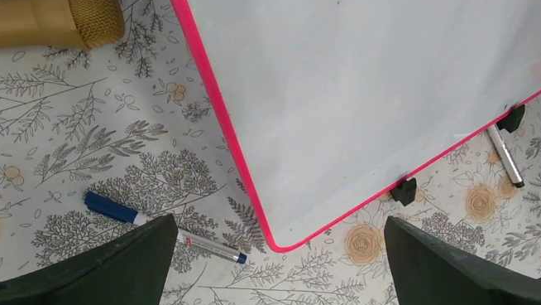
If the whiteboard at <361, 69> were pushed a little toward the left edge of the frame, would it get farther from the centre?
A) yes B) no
B
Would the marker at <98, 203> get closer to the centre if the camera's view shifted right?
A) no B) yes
A
